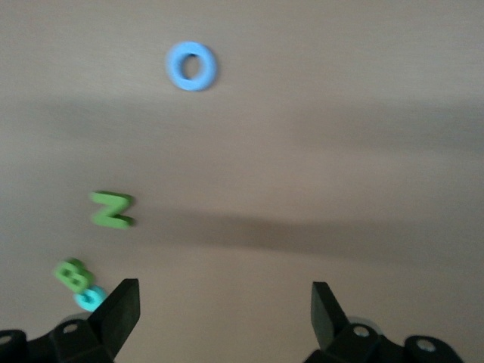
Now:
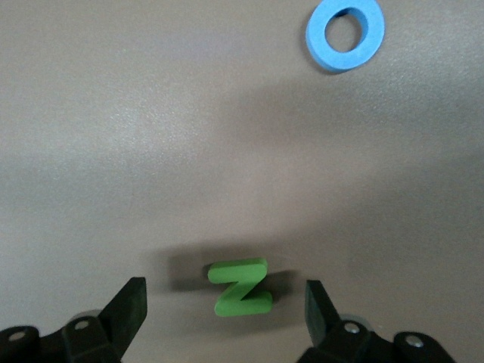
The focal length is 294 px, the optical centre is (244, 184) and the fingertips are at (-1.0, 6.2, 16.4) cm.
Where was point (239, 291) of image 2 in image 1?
[108, 211]
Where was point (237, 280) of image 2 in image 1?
[108, 204]
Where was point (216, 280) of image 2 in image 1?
[94, 200]
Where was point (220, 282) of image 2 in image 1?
[96, 202]
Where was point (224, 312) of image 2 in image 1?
[97, 222]
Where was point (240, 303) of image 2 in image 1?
[108, 219]
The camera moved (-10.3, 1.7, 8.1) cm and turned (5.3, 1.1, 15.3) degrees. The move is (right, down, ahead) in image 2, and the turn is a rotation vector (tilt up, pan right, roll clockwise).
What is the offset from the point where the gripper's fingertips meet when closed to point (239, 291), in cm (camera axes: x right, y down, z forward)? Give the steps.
Match in image 1: (108, 211)
Lens distortion: small
Corrected for the turn = (108, 211) rotated by (-5.3, -1.1, -15.3) degrees = (115, 276)
Parallax in x = 115 - 239 = -124 px
Pixels from centre = 115 - 244 = -129 px
Depth = (focal length * move right - pixels from centre * move ahead) / parallax = (294 * (-10.3) - (-129) * 8.1) / (-124) = (-3028.2 - (-1044.9)) / (-124) = -1983.3 / (-124) = 16.0 cm
Right of the camera = (x - centre x) * depth / focal length = (239 - 244) * 16.0 / 294 = -0.3 cm
Down from the camera = (y - centre y) * depth / focal length = (291 - 184) * 16.0 / 294 = 5.8 cm
Offset = (right, down, depth) - fingertips = (-0.3, 5.8, 16.0) - (-1.0, 6.2, 16.4) = (0.7, -0.4, -0.4) cm
Would closing now pinch that exact spot? yes
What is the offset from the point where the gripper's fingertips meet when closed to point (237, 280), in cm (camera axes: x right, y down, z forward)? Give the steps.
Match in image 1: (108, 204)
Lens distortion: small
Corrected for the turn = (108, 204) rotated by (-5.3, -1.1, -15.3) degrees = (113, 269)
Parallax in x = 113 - 237 = -124 px
Pixels from centre = 113 - 244 = -131 px
Depth = (focal length * move right - pixels from centre * move ahead) / parallax = (294 * (-10.3) - (-131) * 8.1) / (-124) = (-3028.2 - (-1061.1)) / (-124) = -1967.1 / (-124) = 15.9 cm
Right of the camera = (x - centre x) * depth / focal length = (237 - 244) * 15.9 / 294 = -0.4 cm
Down from the camera = (y - centre y) * depth / focal length = (280 - 184) * 15.9 / 294 = 5.2 cm
Offset = (right, down, depth) - fingertips = (-0.4, 5.2, 15.9) - (-1.0, 6.2, 16.4) = (0.6, -1.0, -0.5) cm
Would closing now pinch that exact spot? maybe
